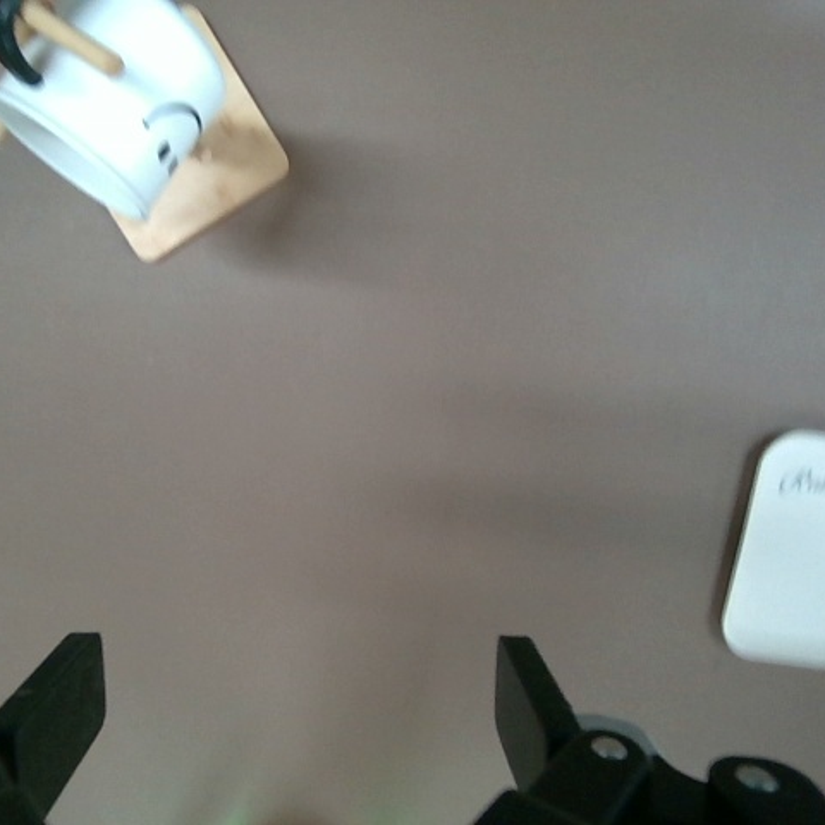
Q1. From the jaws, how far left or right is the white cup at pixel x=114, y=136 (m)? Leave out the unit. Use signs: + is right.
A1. -0.098

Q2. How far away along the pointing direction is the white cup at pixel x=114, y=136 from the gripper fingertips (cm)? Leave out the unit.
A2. 16.6

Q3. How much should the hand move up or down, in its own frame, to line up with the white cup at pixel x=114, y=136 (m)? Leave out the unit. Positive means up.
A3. 0.183

